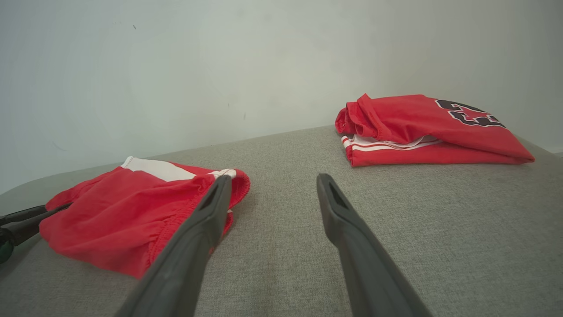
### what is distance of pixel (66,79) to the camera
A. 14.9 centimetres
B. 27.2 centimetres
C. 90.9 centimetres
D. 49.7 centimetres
D

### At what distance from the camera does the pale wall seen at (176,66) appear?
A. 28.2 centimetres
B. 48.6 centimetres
B

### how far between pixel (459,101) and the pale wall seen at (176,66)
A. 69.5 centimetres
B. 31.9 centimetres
A

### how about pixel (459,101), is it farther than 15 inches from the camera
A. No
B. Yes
B

